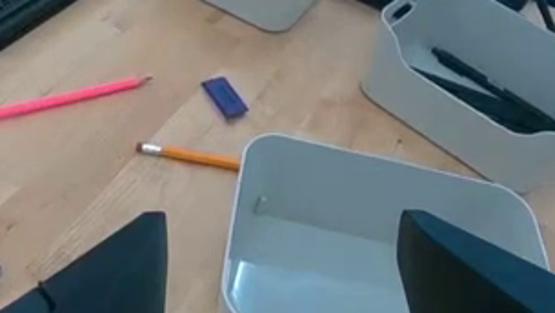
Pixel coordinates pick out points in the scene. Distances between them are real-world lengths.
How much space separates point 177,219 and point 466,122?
10.07 inches

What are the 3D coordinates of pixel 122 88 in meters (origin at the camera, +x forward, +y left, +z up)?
(0.493, 0.133, 0.058)

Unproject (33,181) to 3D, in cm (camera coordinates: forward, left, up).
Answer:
(41.3, 17.6, -1.8)

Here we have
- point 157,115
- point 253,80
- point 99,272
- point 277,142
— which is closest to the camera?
point 99,272

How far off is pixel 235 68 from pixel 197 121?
8.3 cm

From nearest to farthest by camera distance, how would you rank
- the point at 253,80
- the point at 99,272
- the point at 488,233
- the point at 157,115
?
the point at 99,272 < the point at 488,233 < the point at 157,115 < the point at 253,80

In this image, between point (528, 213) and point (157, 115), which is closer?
point (528, 213)

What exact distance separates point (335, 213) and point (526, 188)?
0.628ft

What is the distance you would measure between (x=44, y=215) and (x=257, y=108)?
0.678ft

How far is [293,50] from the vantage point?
1.935 feet

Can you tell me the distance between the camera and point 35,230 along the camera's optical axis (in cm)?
38.8

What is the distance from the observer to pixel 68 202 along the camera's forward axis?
40.8 cm

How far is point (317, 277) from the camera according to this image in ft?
1.368

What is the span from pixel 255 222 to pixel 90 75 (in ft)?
0.649

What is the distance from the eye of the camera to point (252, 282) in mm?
400

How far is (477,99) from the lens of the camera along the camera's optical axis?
591mm

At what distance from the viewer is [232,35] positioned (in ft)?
1.907

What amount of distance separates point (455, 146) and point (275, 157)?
0.207m

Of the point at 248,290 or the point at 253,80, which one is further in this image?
the point at 253,80

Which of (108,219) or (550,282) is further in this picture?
(108,219)

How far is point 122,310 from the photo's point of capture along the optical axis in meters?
0.076

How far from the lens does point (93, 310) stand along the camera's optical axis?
0.067 meters

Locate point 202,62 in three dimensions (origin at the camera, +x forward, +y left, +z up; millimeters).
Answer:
(543, 70, 87)
